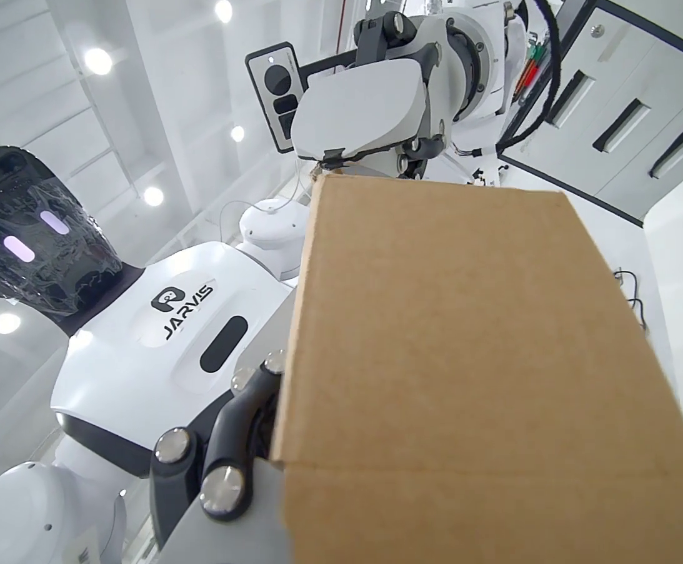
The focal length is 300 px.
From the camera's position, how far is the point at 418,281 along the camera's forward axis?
0.235ft

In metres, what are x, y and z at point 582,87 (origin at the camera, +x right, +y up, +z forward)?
(0.522, 0.422, 0.621)

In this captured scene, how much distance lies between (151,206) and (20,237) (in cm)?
465.6

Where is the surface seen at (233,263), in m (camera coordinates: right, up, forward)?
(-0.140, 0.022, 0.381)

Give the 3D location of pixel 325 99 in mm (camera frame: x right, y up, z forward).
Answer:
(-8, 81, 135)

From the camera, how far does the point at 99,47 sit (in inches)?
132.63

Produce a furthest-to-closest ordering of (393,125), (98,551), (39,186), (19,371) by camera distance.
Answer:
(19,371), (39,186), (98,551), (393,125)

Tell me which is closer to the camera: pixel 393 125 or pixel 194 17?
pixel 393 125

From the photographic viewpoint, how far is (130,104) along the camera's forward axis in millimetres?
3799

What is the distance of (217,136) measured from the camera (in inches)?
183.33

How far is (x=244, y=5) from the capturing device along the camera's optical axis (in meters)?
4.224

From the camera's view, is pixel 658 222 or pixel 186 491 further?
pixel 658 222

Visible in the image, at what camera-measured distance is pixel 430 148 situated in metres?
0.169

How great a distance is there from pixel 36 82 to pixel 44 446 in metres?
4.588

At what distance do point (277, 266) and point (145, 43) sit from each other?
461.5cm

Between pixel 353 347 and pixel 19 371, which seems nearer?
pixel 353 347

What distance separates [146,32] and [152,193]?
6.276 ft

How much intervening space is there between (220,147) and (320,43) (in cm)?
302.5

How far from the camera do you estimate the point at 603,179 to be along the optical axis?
0.743 metres

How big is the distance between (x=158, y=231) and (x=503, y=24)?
510.6 cm

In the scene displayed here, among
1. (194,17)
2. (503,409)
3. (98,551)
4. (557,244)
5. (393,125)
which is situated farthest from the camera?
(194,17)

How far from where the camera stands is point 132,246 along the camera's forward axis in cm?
420.9

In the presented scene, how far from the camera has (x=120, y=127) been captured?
378.5 centimetres
